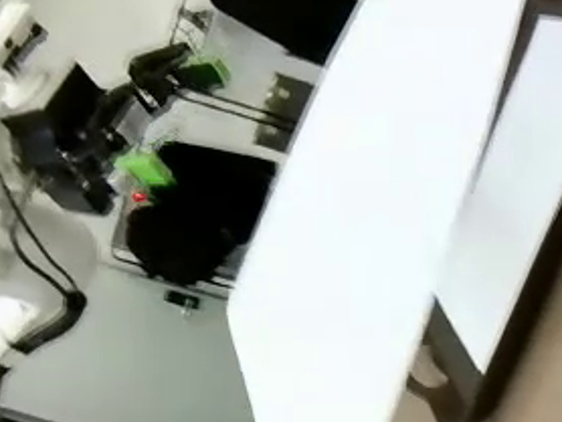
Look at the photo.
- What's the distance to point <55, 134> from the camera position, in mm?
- about 535 mm
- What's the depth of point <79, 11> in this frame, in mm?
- about 4220 mm
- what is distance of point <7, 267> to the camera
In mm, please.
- about 627 mm
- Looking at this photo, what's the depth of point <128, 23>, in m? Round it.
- about 4.24 m
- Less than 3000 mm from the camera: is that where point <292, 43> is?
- no
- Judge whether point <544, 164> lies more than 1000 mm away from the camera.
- no
